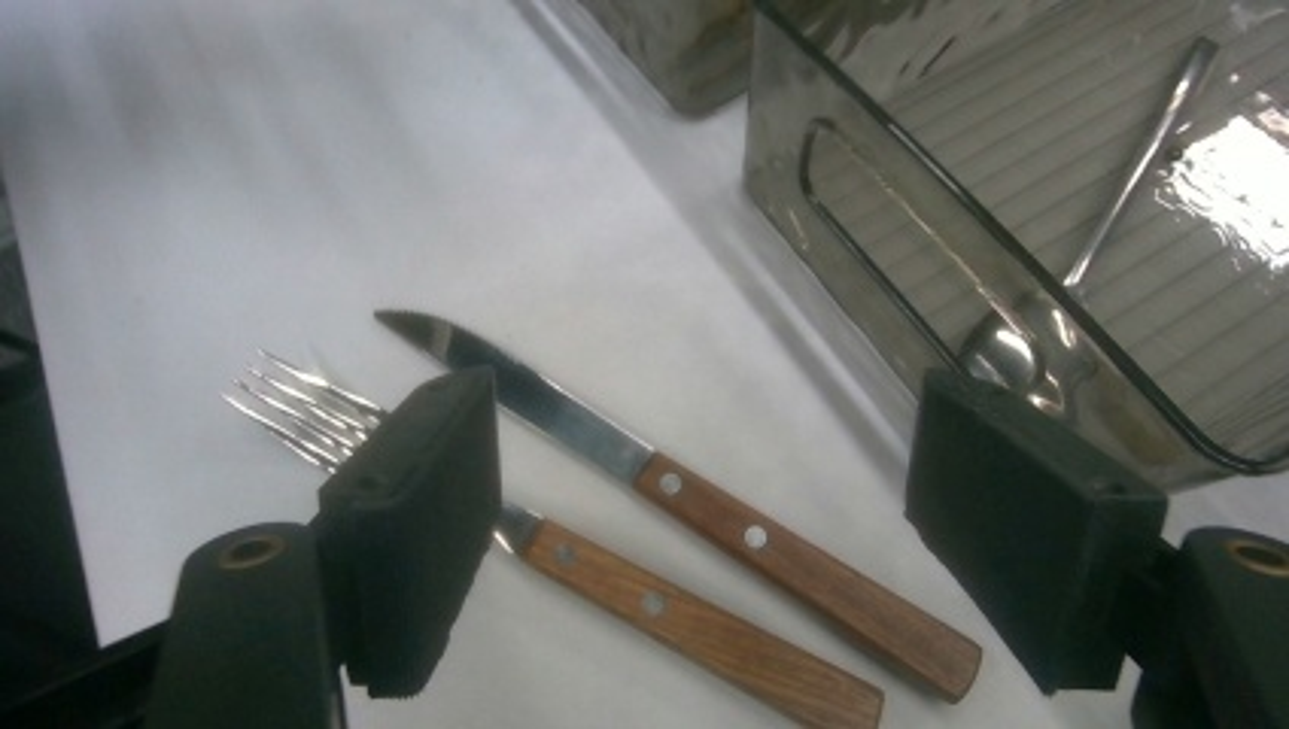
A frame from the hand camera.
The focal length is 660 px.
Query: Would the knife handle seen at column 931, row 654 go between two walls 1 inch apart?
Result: Yes
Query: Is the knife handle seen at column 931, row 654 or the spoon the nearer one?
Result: The nearer one is the knife handle.
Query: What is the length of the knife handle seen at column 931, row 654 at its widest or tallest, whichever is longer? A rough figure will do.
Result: I'd say 4 inches.
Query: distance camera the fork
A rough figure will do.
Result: The camera is 8 inches from the fork.
